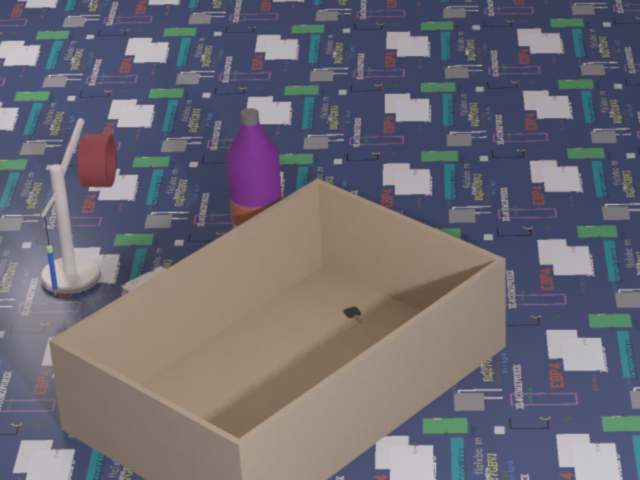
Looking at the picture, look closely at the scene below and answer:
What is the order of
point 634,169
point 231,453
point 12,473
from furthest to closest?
point 634,169 > point 12,473 > point 231,453

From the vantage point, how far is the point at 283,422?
2.798 metres

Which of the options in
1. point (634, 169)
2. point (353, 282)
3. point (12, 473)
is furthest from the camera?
point (634, 169)

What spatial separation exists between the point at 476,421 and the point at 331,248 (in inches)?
19.11

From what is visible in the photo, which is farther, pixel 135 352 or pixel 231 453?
pixel 135 352

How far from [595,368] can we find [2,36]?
169.0 cm

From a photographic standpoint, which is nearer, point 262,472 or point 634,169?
point 262,472

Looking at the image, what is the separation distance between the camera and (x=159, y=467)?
2.910m

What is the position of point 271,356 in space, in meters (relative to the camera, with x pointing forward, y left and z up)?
(3.195, 0.078, -0.188)

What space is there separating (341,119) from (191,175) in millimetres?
341

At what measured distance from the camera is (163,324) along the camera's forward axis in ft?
10.316

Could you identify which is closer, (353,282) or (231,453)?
(231,453)

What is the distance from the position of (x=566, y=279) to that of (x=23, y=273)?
93.8 cm

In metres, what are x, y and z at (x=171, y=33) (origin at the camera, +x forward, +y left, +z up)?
(4.203, 0.316, 0.439)

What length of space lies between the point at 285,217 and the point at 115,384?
1.725ft

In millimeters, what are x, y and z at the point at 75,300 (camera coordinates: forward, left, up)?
(3363, 416, -103)

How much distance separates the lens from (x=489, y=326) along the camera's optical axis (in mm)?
3133

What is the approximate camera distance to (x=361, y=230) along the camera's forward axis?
3298mm

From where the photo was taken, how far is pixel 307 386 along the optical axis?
3.122 meters

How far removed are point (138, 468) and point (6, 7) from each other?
1.689 metres

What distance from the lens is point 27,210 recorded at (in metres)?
3.620

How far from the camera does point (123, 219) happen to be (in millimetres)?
3577

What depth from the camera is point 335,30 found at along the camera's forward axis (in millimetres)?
4179
